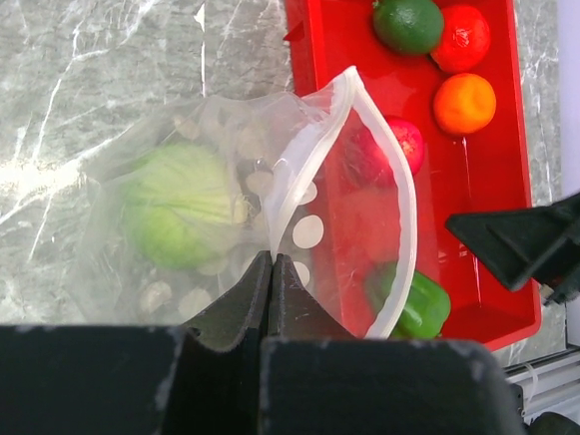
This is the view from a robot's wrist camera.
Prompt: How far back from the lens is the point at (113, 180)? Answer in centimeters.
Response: approximately 34 centimeters

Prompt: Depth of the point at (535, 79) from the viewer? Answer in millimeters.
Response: approximately 610 millimeters

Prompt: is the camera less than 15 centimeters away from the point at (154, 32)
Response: no

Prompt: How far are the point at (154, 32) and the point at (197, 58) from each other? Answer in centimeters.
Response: approximately 4 centimeters

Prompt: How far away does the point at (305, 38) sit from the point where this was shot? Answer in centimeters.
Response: approximately 35 centimeters

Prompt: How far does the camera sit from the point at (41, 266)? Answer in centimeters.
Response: approximately 31 centimeters

